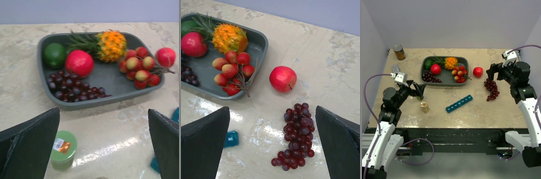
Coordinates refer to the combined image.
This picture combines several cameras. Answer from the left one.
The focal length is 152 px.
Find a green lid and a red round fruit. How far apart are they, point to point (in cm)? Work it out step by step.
Green lid: at (63, 149), depth: about 23.9 cm
Red round fruit: at (78, 63), depth: about 40.1 cm
Gap in the image plane: about 16.4 cm
Depth gap = 40.1 - 23.9 = 16.2 cm
Straight-line distance = sqrt(gap in the image plane^2 + depth gap^2) = sqrt(16.4^2 + 16.2^2) = 23.1 cm
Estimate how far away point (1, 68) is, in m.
0.41
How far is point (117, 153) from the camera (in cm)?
36.0
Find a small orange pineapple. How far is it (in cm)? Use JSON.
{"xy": [109, 45], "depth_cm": 45.4}
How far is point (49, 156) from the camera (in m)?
0.12
